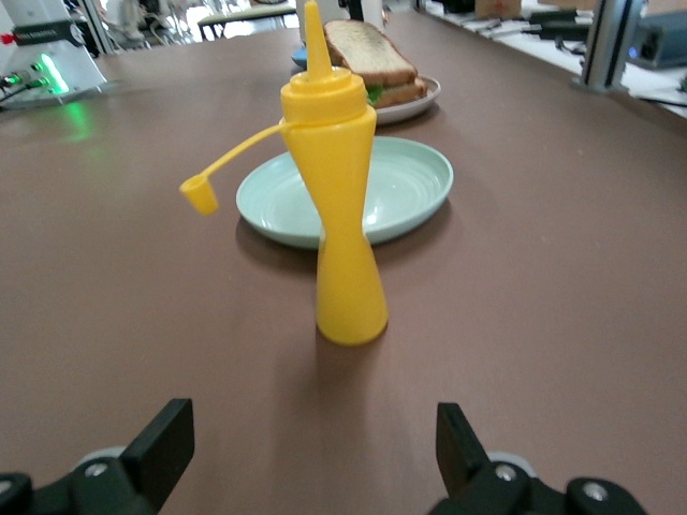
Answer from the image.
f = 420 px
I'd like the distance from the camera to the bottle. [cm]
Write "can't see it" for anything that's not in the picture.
Approx. 20.8 cm.
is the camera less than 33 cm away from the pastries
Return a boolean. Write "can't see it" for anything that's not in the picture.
can't see it
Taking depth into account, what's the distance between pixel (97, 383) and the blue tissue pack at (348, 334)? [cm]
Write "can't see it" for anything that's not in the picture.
can't see it
